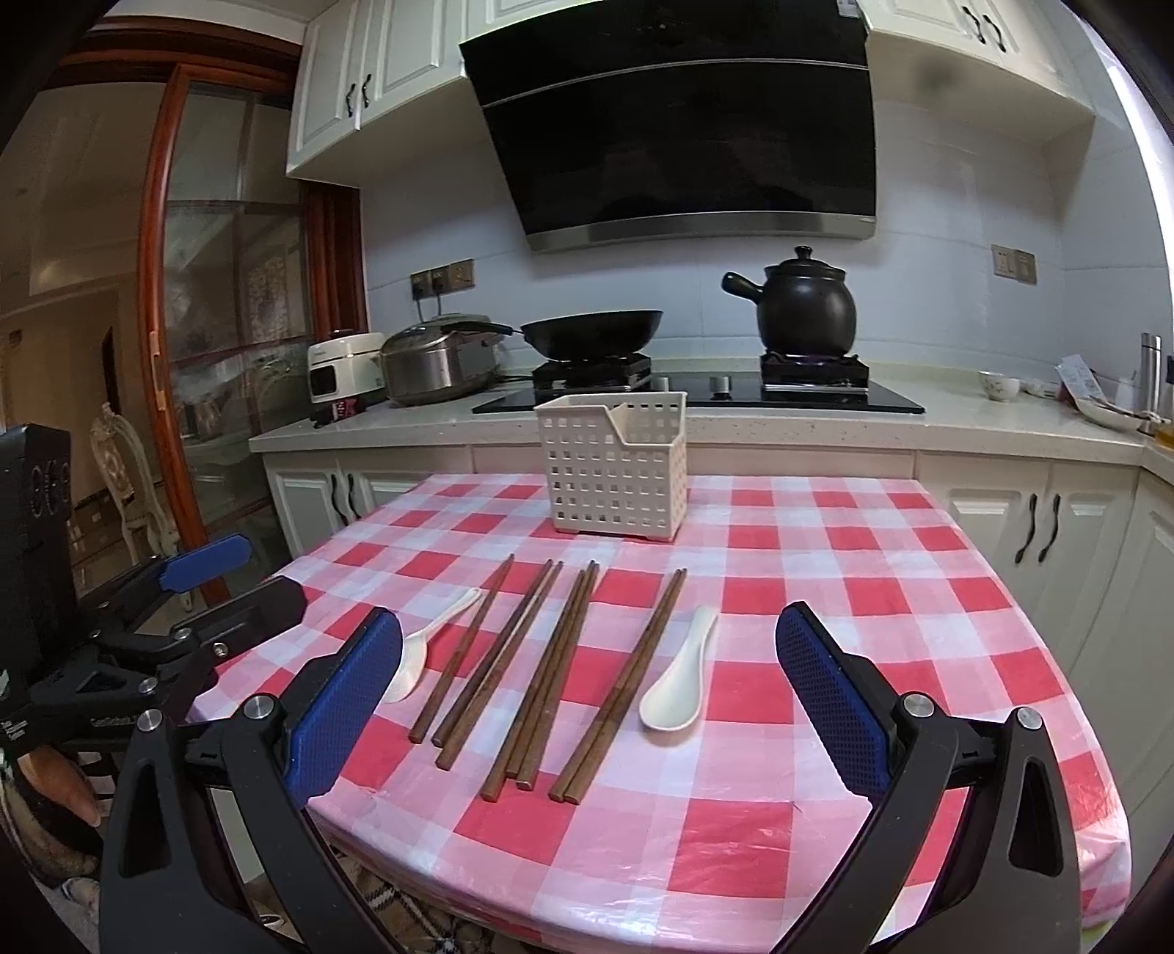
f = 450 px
1. Suppose two grippers wait at opposite side edges of the image. Which one, right or left, has the shorter reach to the black clay pot seen at (805, 303)?
right
2. To back away from the black clay pot seen at (805, 303), should the gripper move toward the right or left side of the image?
left
